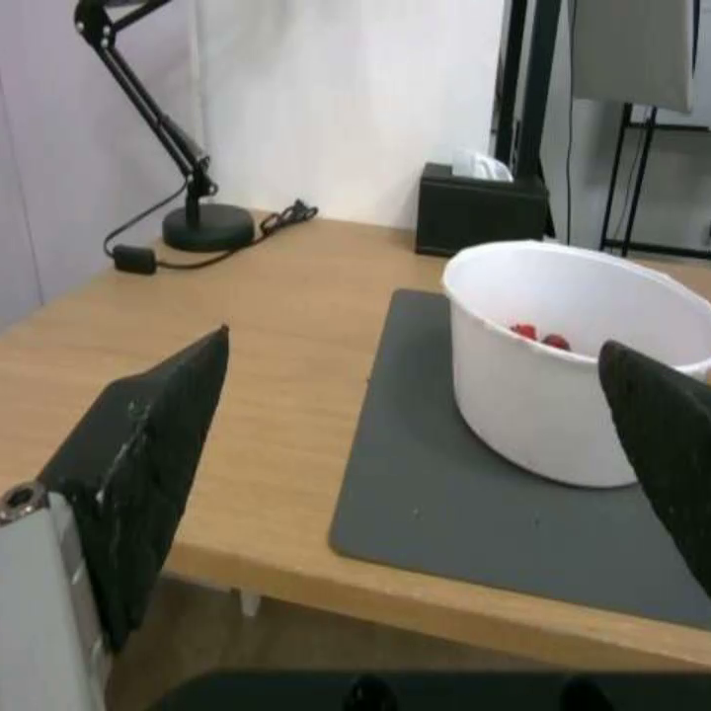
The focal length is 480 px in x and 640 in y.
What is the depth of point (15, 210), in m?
1.004
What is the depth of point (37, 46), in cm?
90.2
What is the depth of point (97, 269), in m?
1.035
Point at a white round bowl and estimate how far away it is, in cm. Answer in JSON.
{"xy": [531, 401], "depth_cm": 36.3}
